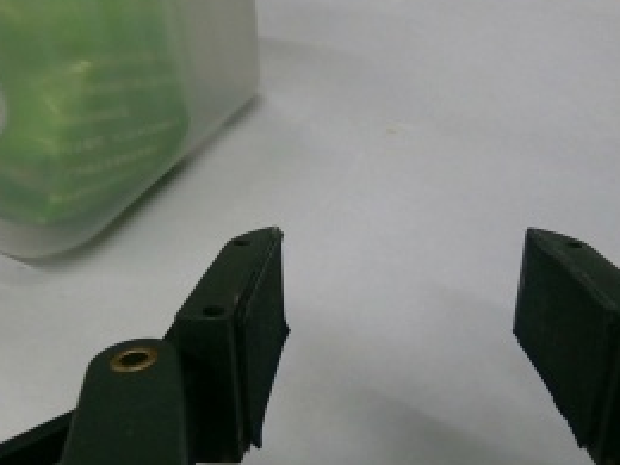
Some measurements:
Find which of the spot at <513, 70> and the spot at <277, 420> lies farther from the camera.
the spot at <513, 70>
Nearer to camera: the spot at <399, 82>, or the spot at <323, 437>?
the spot at <323, 437>
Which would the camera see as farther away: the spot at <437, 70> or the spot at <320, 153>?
the spot at <437, 70>
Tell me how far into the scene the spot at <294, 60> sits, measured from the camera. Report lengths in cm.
26.5 centimeters
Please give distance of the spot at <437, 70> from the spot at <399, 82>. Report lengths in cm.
2.2 centimeters
